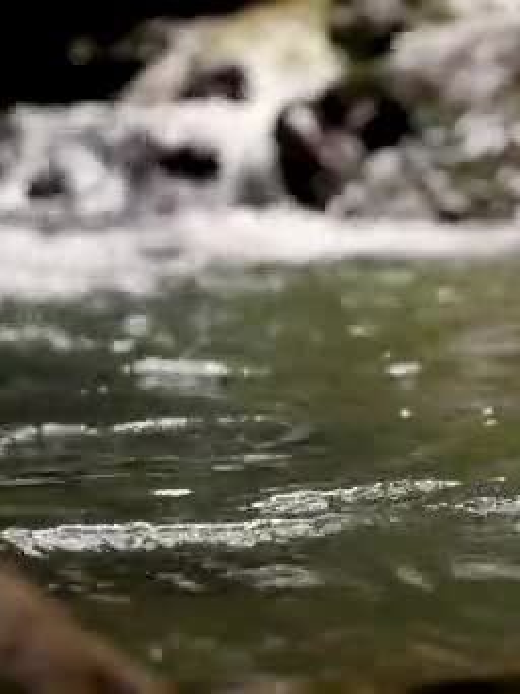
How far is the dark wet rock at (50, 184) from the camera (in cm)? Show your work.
Endpoints: (27, 188), (69, 188)
Actual span ≈ 36.9 cm
Span in the image = 69 − 27 = 42 px
Focal length ≈ 1620 px
Depth = focal length × actual span / span in the image = 1620 × 36.9 / 42 = 1423.3 cm
